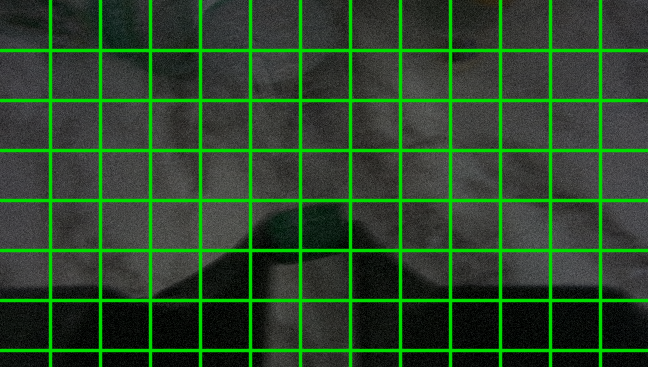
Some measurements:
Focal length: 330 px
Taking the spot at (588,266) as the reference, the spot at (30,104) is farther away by 12 cm.
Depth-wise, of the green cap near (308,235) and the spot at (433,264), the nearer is the green cap near (308,235).
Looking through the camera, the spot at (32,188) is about 26 cm away.
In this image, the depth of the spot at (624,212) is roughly 15 cm.
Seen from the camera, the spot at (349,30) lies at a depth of 20 cm.
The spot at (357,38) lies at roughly 20 cm from the camera.
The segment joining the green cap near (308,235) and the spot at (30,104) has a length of 29 cm.
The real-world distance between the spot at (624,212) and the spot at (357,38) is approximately 16 cm.
